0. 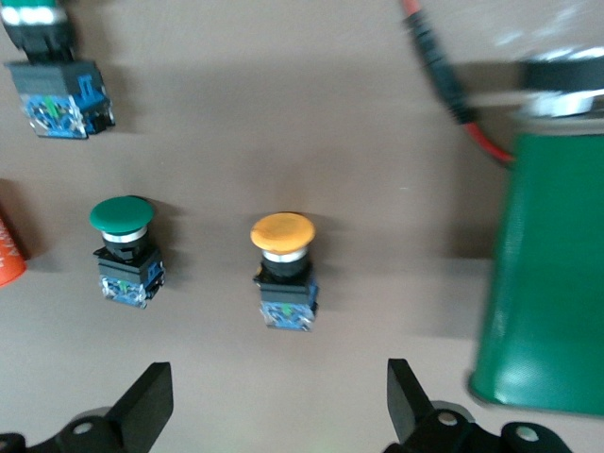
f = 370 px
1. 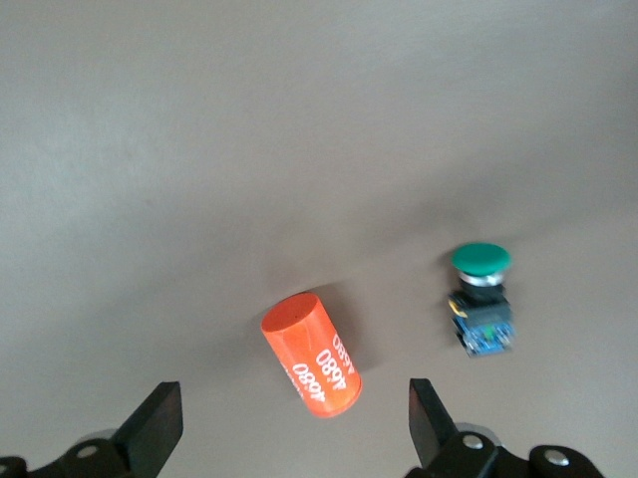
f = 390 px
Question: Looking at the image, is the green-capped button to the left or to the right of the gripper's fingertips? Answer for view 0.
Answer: left

